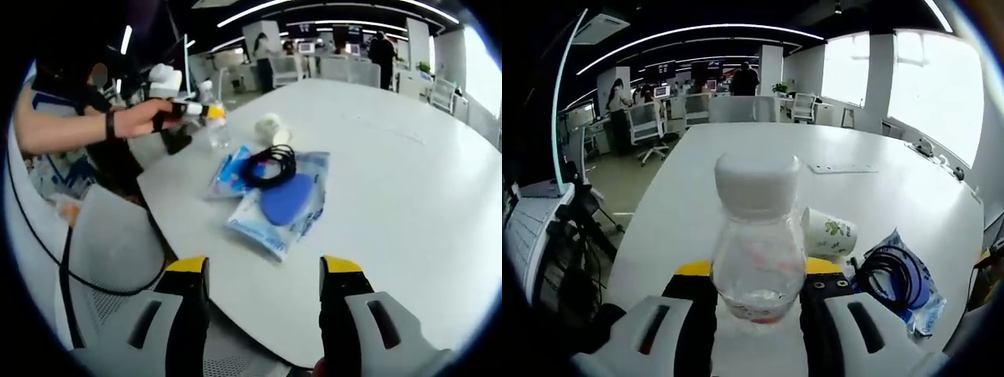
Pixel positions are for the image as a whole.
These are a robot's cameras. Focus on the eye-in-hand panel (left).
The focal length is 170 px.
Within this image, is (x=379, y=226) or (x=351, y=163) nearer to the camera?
(x=379, y=226)

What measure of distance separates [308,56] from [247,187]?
11.527 ft

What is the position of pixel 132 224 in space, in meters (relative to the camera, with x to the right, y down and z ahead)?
(-0.256, 0.083, 0.254)

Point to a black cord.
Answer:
[66, 260]

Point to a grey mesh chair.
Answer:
(113, 251)

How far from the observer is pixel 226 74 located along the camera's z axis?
3.91 meters

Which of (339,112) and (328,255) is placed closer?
(328,255)

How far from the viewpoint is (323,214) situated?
9.46 inches

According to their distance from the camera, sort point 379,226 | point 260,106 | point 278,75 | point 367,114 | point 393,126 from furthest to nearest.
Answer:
point 278,75, point 260,106, point 367,114, point 393,126, point 379,226

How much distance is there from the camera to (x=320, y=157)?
29.7cm

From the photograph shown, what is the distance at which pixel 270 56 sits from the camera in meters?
2.16

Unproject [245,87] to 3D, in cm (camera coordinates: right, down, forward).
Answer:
(-37.9, -255.0, 387.4)

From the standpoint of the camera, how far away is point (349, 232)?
207mm

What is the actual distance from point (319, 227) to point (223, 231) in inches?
5.87

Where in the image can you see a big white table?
(408, 181)

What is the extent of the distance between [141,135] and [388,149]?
0.56 meters

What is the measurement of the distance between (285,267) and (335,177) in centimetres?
18.5

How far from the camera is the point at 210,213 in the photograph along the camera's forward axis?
0.953ft

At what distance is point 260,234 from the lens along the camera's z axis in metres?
0.22

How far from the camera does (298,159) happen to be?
0.32 m
